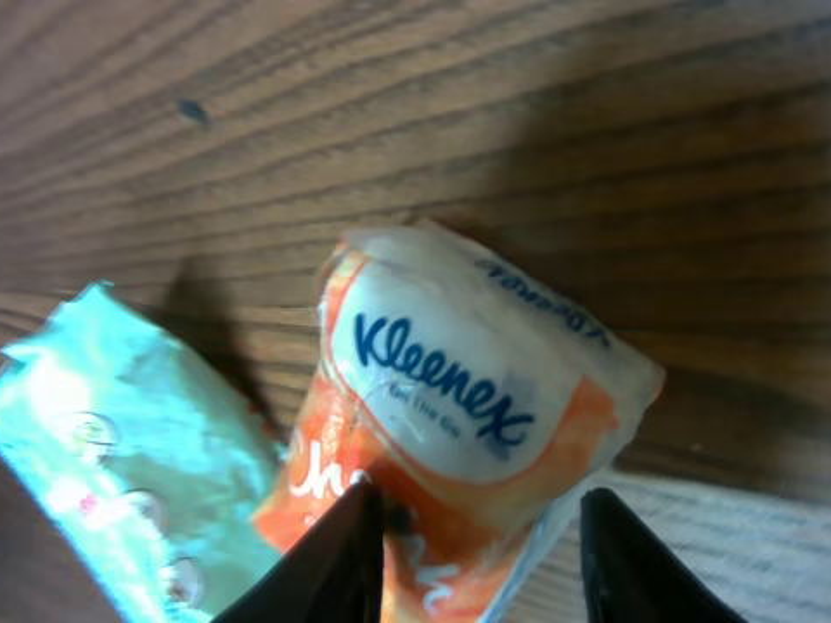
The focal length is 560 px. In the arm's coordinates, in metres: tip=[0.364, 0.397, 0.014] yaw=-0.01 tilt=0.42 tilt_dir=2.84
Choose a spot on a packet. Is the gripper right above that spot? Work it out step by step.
Packet: pixel (130, 442)
Where the gripper would land: (496, 515)
Offset right in the picture ≈ -0.078 m
Offset up in the picture ≈ 0.000 m
Picture right, in the arm's axes = (cos(yaw), sin(yaw)) = (cos(-0.01), sin(-0.01)) = (1.000, -0.010)
Picture up, in the arm's axes = (-sin(yaw), cos(yaw)) = (0.010, 1.000)
Move = offset right · picture right + offset up · picture up = -0.078 · (1.000, -0.010) + 0.000 · (0.010, 1.000) = (-0.078, 0.001) m
Goal = tip + move = (0.364, 0.397) + (-0.078, 0.001) = (0.286, 0.398) m
Distance to move = √((-0.078)² + 0.001²) = 0.078 m
Lined up (within 0.02 m)? 0.078 ≥ 0.02, so no
